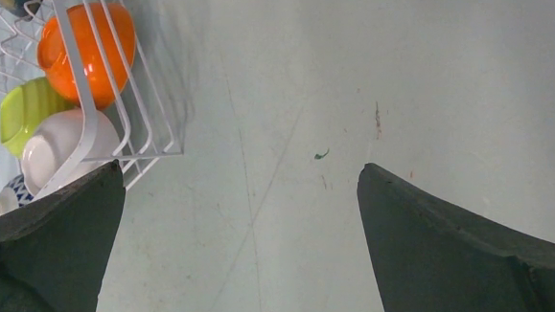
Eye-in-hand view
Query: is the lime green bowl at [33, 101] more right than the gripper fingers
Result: No
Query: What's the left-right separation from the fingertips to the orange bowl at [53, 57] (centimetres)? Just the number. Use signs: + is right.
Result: -18.1
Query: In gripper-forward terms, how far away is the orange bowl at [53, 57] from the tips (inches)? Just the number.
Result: 8.6
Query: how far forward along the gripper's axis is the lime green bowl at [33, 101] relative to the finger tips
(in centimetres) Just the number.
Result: 21.7
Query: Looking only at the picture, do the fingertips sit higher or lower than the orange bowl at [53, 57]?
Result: Lower
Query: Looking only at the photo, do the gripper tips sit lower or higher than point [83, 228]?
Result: Higher
